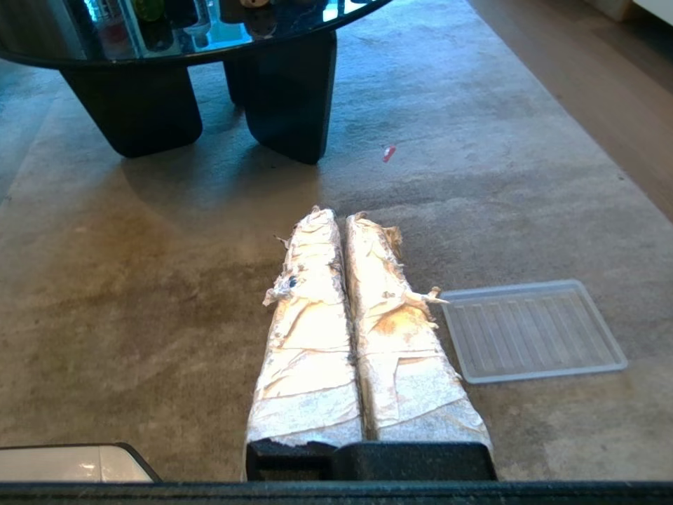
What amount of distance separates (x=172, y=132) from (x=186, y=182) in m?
0.16

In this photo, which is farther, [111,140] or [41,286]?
[111,140]

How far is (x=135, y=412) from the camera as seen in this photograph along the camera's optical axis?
737mm

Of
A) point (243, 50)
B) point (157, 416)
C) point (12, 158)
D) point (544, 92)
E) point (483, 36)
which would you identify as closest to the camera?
point (243, 50)

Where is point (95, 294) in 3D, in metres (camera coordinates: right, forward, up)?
(-0.504, 0.898, -0.089)

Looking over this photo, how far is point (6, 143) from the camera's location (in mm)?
1267

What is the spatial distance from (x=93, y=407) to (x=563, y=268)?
0.92 meters

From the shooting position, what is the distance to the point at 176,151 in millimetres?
1216

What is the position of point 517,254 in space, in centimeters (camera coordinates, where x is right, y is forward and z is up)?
(36.9, 95.5, -0.6)

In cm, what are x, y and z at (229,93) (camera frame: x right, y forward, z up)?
(-34.0, 139.2, 49.9)

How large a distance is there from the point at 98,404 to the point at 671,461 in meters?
0.91

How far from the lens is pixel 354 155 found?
1183 mm

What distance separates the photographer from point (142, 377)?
779 mm

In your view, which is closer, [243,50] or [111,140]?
[243,50]

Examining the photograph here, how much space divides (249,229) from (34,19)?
561 mm

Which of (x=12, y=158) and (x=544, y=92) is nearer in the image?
(x=12, y=158)

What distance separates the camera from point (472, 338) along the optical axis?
824mm

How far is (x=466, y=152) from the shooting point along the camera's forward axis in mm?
1181

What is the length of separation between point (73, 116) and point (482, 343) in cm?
135.1

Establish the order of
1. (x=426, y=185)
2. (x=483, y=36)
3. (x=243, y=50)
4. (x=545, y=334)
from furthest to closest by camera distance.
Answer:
(x=483, y=36), (x=426, y=185), (x=545, y=334), (x=243, y=50)

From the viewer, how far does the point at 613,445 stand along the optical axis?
2.319 feet

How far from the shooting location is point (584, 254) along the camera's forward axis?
37.55 inches

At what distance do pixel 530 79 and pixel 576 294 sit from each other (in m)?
0.82
